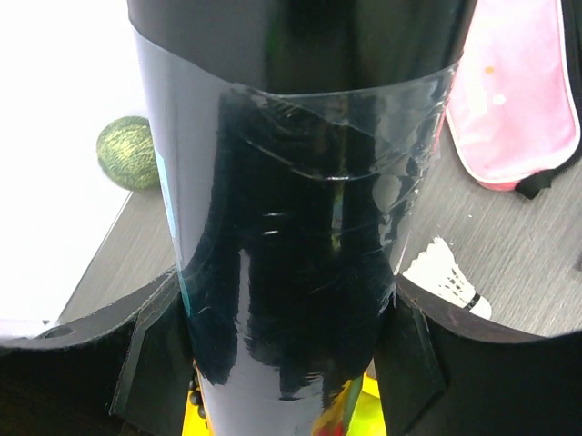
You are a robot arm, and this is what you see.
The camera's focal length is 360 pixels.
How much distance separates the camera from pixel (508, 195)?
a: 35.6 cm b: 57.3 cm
a: 35.6 cm
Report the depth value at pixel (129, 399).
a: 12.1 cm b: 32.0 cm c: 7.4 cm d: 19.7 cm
c: 7.4 cm
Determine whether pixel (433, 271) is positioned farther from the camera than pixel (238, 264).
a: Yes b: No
a: Yes
